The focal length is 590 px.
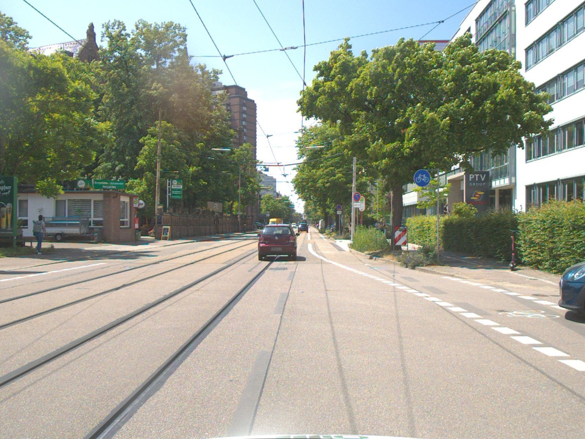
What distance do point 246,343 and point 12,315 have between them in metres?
4.76

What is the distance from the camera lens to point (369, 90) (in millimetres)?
22900

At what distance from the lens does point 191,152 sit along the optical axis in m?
63.2

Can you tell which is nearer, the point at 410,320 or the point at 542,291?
the point at 410,320

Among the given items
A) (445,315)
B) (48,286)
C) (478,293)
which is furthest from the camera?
(48,286)

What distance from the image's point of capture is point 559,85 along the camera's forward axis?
36.6m

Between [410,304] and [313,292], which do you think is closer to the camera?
[410,304]

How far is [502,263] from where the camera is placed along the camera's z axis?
21.9 meters

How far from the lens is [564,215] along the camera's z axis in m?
16.7

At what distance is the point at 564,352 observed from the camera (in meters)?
7.11

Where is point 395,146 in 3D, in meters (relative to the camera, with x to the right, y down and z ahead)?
(3.79, -2.55, 21.65)

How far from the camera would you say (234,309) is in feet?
35.4

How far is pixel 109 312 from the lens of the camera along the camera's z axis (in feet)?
33.6

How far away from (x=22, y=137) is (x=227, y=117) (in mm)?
49952

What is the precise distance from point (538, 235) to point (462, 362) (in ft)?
43.7

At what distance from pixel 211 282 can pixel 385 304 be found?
618 centimetres

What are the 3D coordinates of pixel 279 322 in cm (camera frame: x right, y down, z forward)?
(-20, 152, 919)

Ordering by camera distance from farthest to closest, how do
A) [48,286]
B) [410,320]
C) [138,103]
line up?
[138,103]
[48,286]
[410,320]

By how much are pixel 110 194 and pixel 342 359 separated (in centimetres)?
3614

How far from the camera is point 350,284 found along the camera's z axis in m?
15.2

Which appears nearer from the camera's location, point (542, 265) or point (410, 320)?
point (410, 320)

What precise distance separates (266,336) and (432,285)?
776 cm

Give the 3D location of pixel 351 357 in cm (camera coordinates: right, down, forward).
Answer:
(67, 150, 678)
